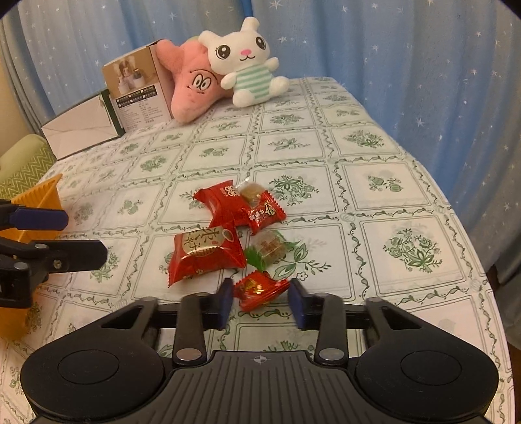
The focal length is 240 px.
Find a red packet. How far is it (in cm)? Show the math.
Position in the image: (203, 250)
Opposite edges: (196, 230), (206, 272)
Size in pixels = √((206 - 196)² + (272 - 230)²) = 43 px
Actual size ≈ 3.4 cm
Distance from the camera = focal length × actual size / size in pixels = 240 × 3.4 / 43 = 19.0 cm
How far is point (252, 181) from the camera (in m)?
0.270
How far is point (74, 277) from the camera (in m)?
0.219
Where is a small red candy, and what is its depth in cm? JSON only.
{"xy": [266, 212], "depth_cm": 21.5}
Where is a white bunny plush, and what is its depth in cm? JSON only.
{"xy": [239, 55], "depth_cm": 36.1}
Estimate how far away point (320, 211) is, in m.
0.225
